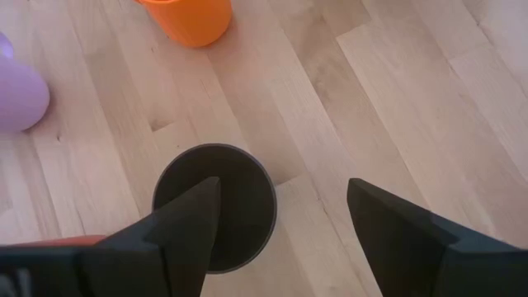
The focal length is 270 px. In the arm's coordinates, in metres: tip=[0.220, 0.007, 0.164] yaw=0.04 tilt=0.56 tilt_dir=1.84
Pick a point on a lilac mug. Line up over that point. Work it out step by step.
Lilac mug: pixel (25, 91)
Going straight down, the gripper lands at: (297, 196)
Gap right in the image ≈ -0.289 m
Gap up in the image ≈ 0.111 m
Image right, in the arm's axes = (cos(yaw), sin(yaw)) = (cos(0.04), sin(0.04)) = (0.999, 0.040)
Image up, in the arm's axes = (-sin(yaw), cos(yaw)) = (-0.040, 0.999)
Move = gap right × image right + gap up × image up = -0.289 × (0.999, 0.040) + 0.111 × (-0.040, 0.999) = (-0.293, 0.099) m
New position = tip + move = (0.220, 0.007) + (-0.293, 0.099) = (-0.073, 0.106) m
Distance to move = √((-0.293)² + 0.099²) = 0.309 m
Lined up before the move (within 0.02 m)? 0.309 ≥ 0.02, so no
